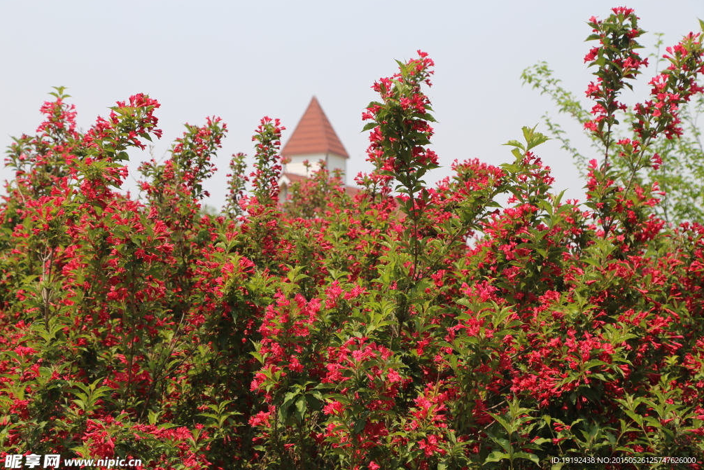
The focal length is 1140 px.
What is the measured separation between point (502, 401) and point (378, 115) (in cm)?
319

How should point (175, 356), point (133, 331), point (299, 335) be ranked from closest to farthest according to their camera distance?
point (299, 335)
point (133, 331)
point (175, 356)

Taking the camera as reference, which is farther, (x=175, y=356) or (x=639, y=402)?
(x=175, y=356)

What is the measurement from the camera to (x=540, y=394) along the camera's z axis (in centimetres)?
883

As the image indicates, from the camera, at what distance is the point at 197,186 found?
14133 mm

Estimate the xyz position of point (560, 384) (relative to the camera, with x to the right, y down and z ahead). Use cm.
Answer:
(158, 114, 867)

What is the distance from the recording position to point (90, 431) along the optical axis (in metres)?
9.02

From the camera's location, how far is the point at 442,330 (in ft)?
31.0

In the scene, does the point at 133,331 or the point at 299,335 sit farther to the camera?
the point at 133,331

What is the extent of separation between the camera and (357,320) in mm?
8602

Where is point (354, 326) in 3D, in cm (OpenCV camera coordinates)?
(2, 67, 827)

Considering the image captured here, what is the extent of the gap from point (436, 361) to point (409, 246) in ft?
3.20

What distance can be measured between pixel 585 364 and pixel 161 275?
4.49m

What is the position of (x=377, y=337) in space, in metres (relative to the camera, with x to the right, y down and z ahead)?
(0.19, 0.77, 8.63)

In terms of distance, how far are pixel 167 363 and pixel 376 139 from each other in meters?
3.62

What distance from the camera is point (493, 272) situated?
1116cm

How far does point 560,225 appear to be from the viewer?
1066 cm

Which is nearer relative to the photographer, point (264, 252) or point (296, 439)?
point (296, 439)

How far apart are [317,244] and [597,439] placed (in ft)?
13.9

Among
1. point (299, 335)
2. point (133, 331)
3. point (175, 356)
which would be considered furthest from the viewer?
point (175, 356)

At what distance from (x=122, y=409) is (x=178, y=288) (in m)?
3.20

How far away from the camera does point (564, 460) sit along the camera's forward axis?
867 centimetres

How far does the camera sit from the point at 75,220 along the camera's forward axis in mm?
11203
